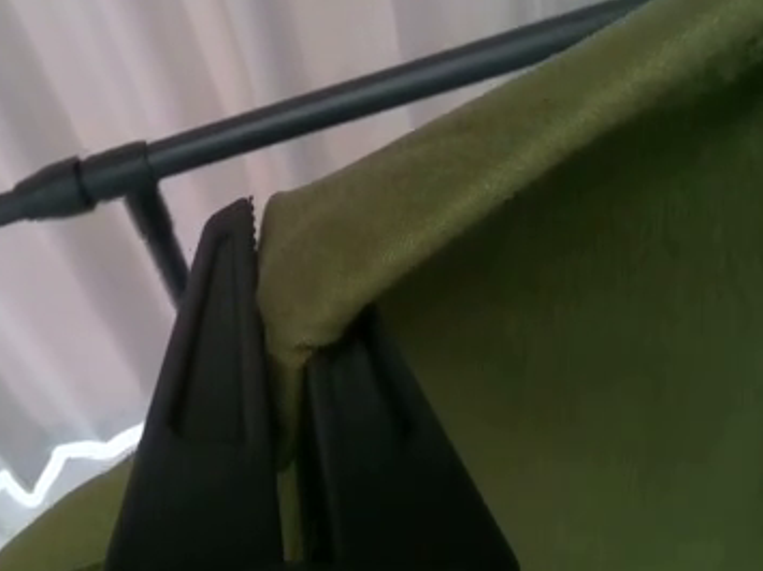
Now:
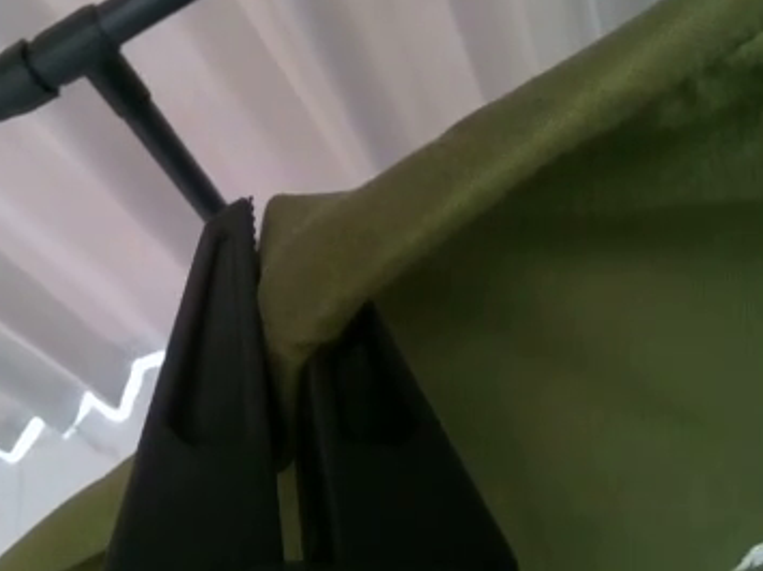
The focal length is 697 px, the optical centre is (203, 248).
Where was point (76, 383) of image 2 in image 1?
out of view
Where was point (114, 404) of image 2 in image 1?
[28, 487]
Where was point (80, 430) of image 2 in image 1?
out of view
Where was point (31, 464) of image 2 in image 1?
out of view
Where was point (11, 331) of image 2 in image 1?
out of view
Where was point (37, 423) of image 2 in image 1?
out of view
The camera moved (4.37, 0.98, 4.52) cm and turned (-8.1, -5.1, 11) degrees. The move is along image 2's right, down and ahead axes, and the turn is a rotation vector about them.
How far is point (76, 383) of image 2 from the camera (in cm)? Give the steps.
In image 1: out of view, so can't triangulate
Estimated depth ≈ 160.7 cm
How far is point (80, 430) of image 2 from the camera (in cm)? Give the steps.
In image 1: out of view, so can't triangulate
Estimated depth ≈ 168.9 cm
